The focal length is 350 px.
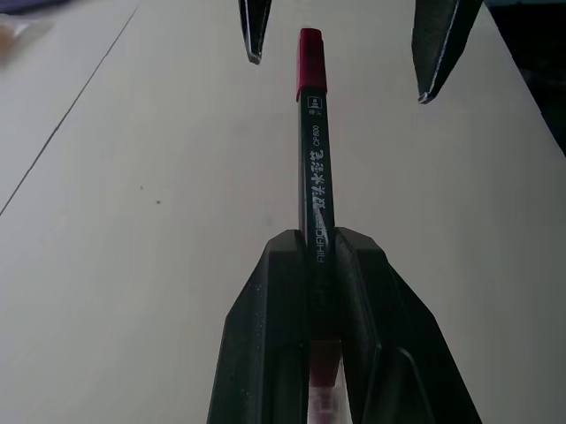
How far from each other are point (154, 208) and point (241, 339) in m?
0.175

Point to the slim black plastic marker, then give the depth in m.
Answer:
(315, 177), 0.100 m

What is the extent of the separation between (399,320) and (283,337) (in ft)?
0.069

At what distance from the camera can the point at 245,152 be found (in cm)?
23.6

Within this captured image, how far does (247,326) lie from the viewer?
64 mm

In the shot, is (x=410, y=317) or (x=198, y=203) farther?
(x=198, y=203)

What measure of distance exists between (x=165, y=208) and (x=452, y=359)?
0.624 ft

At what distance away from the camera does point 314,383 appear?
3.37 inches

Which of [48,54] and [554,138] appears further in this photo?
[48,54]

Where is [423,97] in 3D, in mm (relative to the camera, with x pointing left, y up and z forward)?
(-43, 36, 107)

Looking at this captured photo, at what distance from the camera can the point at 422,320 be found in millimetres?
63

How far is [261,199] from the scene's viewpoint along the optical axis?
211 mm

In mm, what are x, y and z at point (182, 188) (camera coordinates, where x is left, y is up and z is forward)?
(64, 16, 224)

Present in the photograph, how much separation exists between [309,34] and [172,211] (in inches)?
5.38

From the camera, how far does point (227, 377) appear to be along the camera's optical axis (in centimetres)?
5.8

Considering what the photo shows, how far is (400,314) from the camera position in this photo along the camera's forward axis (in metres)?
0.063

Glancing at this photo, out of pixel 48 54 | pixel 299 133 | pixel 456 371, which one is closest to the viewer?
pixel 456 371

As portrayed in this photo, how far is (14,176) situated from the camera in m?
0.244
